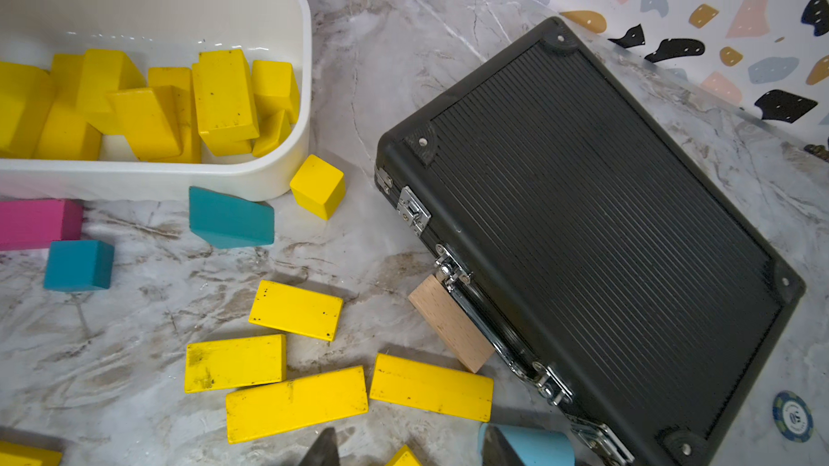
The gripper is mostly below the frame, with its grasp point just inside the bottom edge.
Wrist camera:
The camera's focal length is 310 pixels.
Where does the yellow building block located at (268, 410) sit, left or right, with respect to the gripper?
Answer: left
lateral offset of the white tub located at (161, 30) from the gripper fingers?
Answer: 20.9 cm left
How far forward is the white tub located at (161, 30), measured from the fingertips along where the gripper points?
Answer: 24.4 cm
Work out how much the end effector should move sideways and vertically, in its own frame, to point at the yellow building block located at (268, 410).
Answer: 9.7 cm left and 8.2 cm down
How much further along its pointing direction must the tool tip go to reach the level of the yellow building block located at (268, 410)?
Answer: 8.0 cm
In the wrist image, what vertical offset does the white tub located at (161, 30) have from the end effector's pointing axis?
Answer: 14.1 cm up
